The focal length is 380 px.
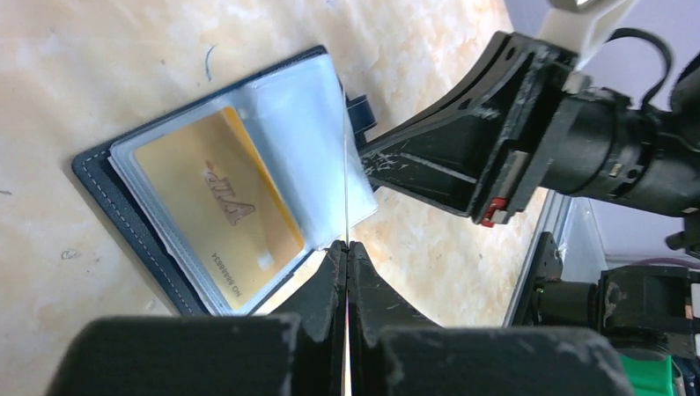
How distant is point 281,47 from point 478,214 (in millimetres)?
151

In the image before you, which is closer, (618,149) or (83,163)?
(83,163)

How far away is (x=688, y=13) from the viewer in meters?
0.454

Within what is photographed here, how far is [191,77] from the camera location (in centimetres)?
18.4

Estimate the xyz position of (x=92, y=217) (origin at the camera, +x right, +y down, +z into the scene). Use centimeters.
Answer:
(-10.4, 0.8, 15.1)

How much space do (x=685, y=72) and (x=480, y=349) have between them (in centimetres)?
24.7

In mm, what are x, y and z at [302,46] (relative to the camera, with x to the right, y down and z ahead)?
(-30, -94, 237)

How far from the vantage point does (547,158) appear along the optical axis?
0.197 m

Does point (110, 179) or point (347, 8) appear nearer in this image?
point (110, 179)

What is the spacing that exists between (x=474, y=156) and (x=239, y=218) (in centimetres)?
13.8

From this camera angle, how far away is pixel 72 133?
148 millimetres

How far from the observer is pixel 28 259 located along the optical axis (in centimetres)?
13.6

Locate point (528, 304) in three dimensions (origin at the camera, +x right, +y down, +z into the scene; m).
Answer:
(0.205, 0.123, 0.434)

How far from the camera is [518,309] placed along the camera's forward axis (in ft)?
1.419

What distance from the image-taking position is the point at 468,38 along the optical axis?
40.1 centimetres

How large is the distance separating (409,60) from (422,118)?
116mm

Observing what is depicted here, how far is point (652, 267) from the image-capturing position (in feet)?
1.221

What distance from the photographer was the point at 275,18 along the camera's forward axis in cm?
22.3

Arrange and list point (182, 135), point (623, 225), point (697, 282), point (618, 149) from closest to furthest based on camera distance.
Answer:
point (182, 135) < point (618, 149) < point (697, 282) < point (623, 225)

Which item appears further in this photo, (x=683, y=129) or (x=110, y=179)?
(x=683, y=129)

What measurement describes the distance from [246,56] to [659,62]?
0.561 metres

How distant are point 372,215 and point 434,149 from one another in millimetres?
71

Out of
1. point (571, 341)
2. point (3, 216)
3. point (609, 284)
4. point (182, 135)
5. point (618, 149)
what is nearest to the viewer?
point (571, 341)
